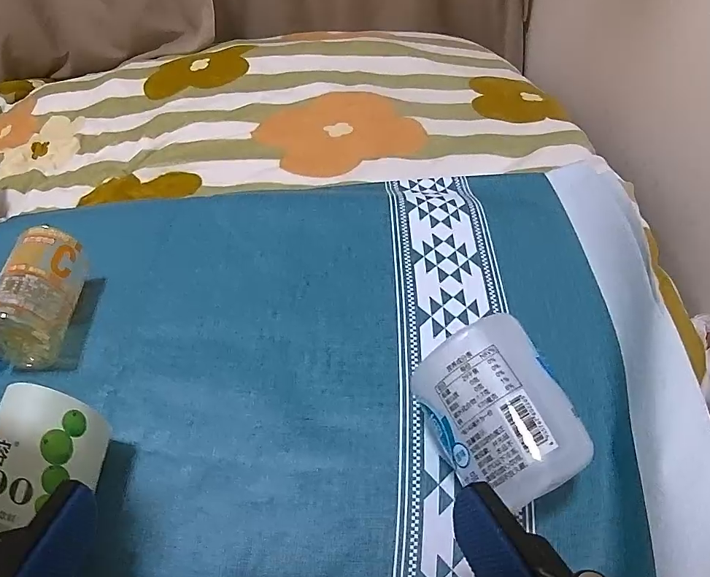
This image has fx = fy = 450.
Between the surface at column 481, row 545 and the surface at column 276, row 437, what's the distance?
[A] 14.3 cm
[B] 7.3 cm
A
In terms of distance to the camera, which is greater: the surface at column 521, row 158 or the surface at column 392, row 497?
[A] the surface at column 392, row 497
[B] the surface at column 521, row 158
B
Estimate the distance between the camera and the surface at column 627, row 502.
[A] 18.3 cm
[B] 12.0 cm
[C] 27.9 cm
[D] 42.6 cm
A
What's the camera's distance to the surface at column 654, row 434?
[A] 17.3 cm
[B] 35.9 cm
A
What's the camera depth reading for the surface at column 333, row 88?
[A] 85.5 cm
[B] 359.2 cm
[C] 175.3 cm
[D] 41.7 cm
A
Tell me: the surface at column 481, row 545 or the surface at column 276, row 437, which is nearer the camera?
[A] the surface at column 481, row 545
[B] the surface at column 276, row 437
A
